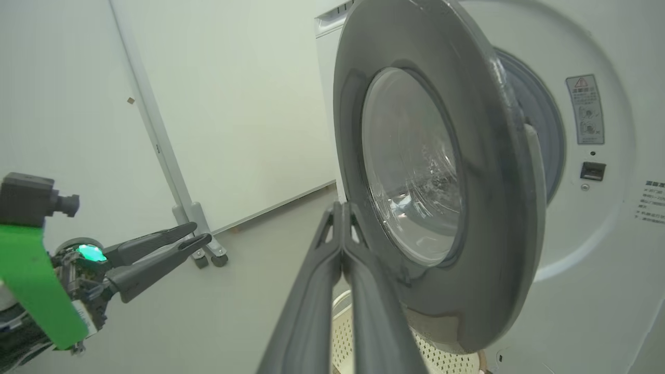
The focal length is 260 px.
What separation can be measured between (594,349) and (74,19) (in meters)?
1.477

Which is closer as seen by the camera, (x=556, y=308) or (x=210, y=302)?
(x=556, y=308)

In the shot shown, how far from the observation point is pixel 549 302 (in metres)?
0.371

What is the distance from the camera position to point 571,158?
11.99 inches

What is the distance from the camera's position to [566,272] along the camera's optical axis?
34.3 cm

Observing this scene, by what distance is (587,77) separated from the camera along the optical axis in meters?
0.263

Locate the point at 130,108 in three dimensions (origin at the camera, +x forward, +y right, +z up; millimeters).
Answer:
(896, -722, 348)

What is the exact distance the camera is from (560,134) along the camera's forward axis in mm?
303

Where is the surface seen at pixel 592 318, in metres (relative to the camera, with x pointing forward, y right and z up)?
(0.331, 0.359, -0.157)

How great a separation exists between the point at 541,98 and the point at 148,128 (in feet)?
3.719

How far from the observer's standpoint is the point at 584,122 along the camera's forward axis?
282mm

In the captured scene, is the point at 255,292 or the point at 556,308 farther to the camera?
the point at 255,292

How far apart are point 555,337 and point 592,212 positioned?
0.703 ft

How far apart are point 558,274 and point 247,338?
2.491 ft

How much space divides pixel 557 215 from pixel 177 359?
3.127ft

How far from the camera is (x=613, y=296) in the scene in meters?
0.302

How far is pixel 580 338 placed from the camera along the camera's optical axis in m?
0.352

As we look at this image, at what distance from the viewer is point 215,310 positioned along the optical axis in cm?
88.1

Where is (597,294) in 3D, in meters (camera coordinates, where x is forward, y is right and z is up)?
(0.317, 0.350, -0.118)

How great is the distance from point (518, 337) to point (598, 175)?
307 mm
